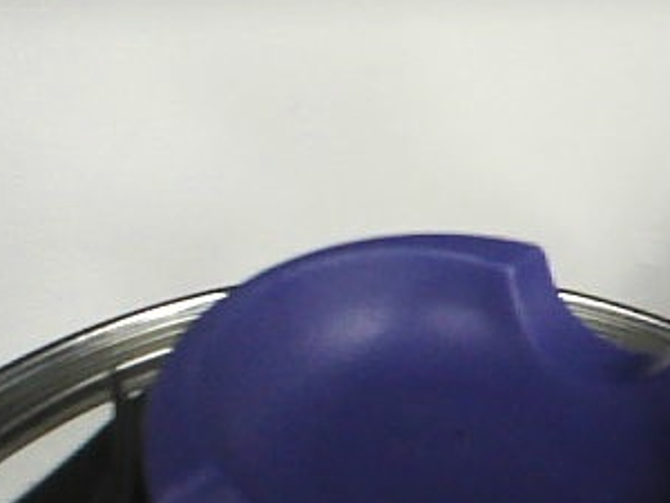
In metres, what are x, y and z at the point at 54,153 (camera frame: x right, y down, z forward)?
(-0.091, -0.033, 0.374)

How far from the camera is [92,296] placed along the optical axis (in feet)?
1.328

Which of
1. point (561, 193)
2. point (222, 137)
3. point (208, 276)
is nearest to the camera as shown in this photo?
point (222, 137)

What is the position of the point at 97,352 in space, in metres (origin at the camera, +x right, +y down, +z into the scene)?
(-0.038, 0.016, 0.188)

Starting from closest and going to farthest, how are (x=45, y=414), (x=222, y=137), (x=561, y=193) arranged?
(x=45, y=414) < (x=222, y=137) < (x=561, y=193)

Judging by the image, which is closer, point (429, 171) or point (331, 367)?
point (331, 367)

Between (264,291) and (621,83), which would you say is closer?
(264,291)

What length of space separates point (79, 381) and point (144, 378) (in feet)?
0.034

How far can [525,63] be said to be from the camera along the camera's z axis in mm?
407

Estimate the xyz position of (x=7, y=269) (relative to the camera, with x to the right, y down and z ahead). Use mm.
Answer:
(-108, 5, 391)

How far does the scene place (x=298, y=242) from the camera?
418mm

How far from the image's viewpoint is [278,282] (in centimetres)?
12.2

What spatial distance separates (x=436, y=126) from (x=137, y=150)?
4.26 inches

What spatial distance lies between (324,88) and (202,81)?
43mm

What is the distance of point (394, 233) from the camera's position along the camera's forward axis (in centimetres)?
43.9

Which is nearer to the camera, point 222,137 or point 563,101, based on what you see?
point 222,137

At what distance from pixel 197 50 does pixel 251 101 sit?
0.026m

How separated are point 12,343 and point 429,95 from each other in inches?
6.67

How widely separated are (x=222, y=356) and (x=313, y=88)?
0.282 m

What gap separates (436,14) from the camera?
15.23 inches

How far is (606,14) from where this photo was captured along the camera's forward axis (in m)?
0.406

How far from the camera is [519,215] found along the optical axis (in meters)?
0.440

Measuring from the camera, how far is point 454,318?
12.3 centimetres
